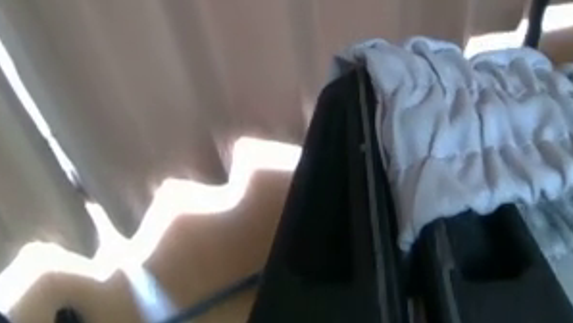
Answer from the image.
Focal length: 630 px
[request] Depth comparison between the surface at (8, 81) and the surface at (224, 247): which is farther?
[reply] Between the surface at (8, 81) and the surface at (224, 247), the object deeper in the scene is the surface at (224, 247).
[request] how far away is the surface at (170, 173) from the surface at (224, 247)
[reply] Between the surface at (224, 247) and the surface at (170, 173), the distance is 16.7 centimeters.
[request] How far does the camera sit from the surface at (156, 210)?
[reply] The camera is separated from the surface at (156, 210) by 120.4 centimeters.
